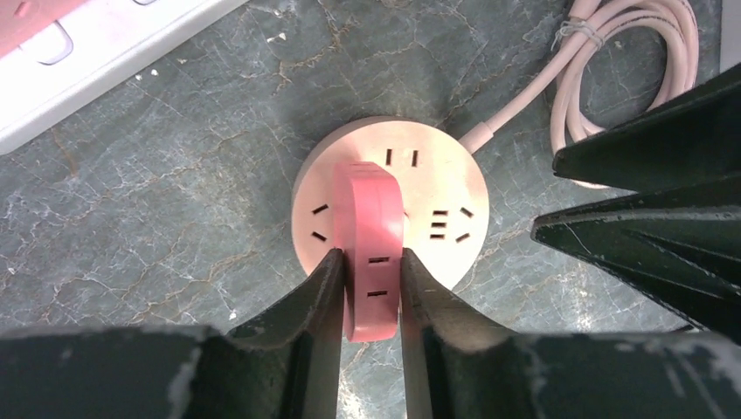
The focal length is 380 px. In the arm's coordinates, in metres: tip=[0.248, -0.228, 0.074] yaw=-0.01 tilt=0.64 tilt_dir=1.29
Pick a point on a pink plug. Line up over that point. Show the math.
Pink plug: at (371, 196)
Where the gripper would land: (371, 257)
Gap right in the picture ≈ -0.002 m
Gap up in the picture ≈ 0.028 m
Picture right, in the arm's axes = (cos(yaw), sin(yaw)) = (cos(-0.01), sin(-0.01)) = (1.000, -0.010)
Picture up, in the arm's axes = (-sin(yaw), cos(yaw)) = (0.010, 1.000)
Move = gap right × picture right + gap up × picture up = -0.002 × (1.000, -0.010) + 0.028 × (0.010, 1.000) = (-0.002, 0.028) m
Goal = tip + move = (0.248, -0.228) + (-0.002, 0.028) = (0.246, -0.200) m
Length of the move = √((-0.002)² + 0.028²) = 0.028 m
Already lined up (within 0.02 m)? 0.028 ≥ 0.02, so no
